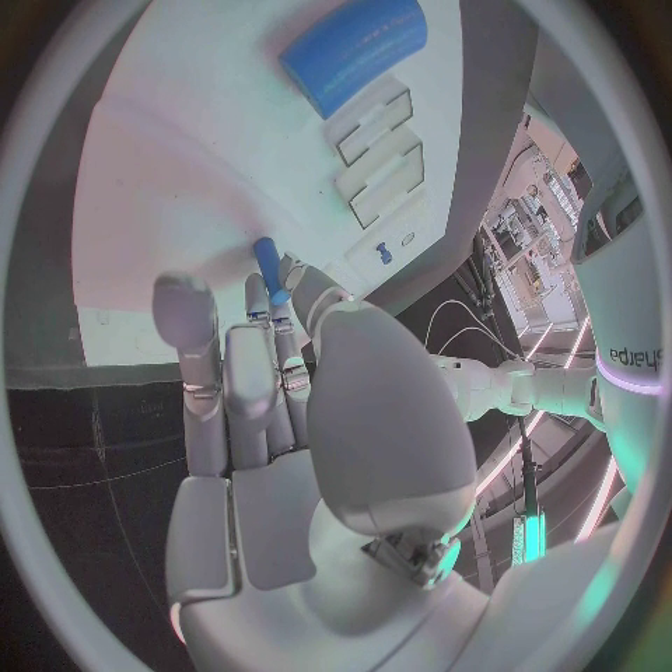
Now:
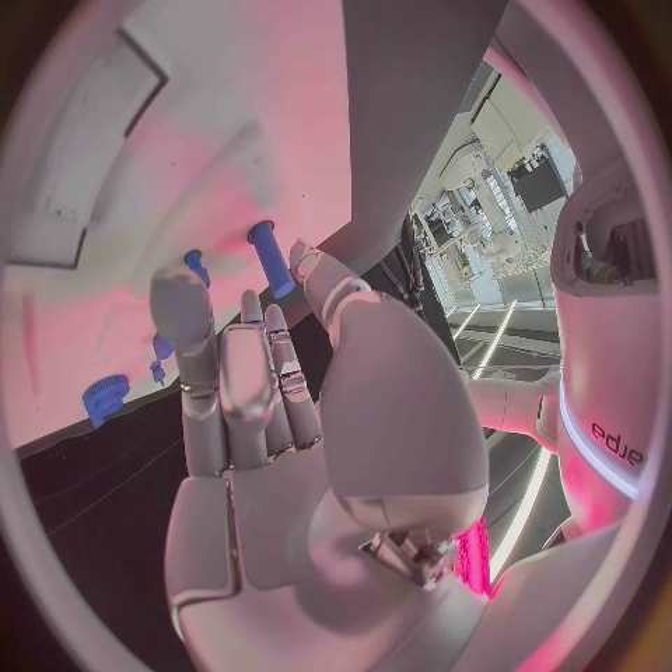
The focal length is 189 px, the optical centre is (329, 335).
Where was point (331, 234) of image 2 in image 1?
[430, 245]
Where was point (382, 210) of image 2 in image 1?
[461, 228]
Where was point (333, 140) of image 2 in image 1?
[443, 193]
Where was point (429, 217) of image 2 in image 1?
[496, 229]
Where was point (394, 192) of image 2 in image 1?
[468, 215]
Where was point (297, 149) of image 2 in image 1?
[429, 199]
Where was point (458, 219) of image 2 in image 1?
[526, 228]
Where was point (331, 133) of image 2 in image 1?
[442, 190]
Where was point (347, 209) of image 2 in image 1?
[442, 228]
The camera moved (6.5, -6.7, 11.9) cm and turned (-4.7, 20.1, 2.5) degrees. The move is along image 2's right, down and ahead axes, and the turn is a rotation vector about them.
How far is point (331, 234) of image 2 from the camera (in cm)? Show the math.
Match in image 1: (430, 245)
Lens distortion: too large to triangulate
Depth ≈ 22.5 cm
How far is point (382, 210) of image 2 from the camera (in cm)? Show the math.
Match in image 1: (461, 228)
Lens distortion: too large to triangulate
Depth ≈ 25.6 cm
